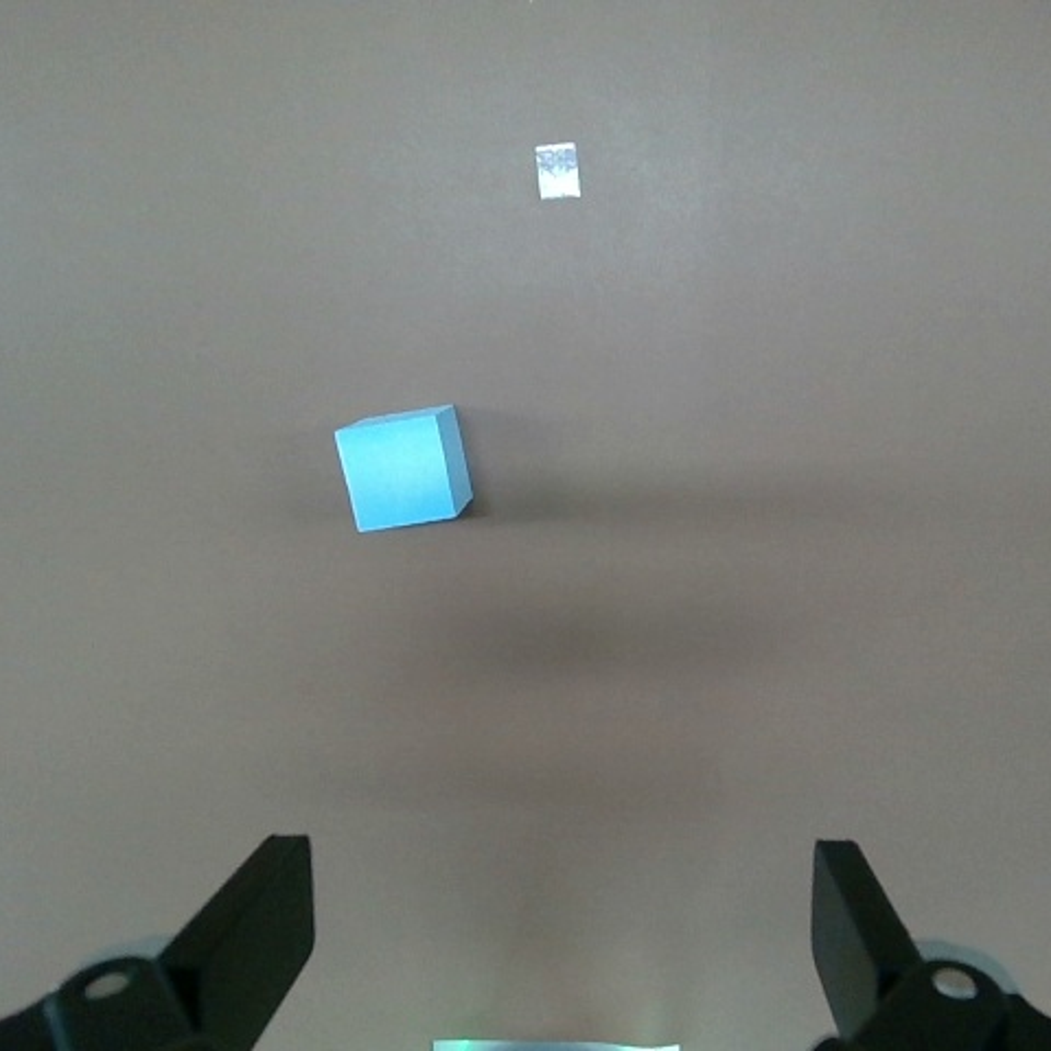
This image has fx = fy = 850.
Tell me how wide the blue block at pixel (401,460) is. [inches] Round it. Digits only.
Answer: 3
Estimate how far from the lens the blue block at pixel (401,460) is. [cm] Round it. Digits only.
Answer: 49
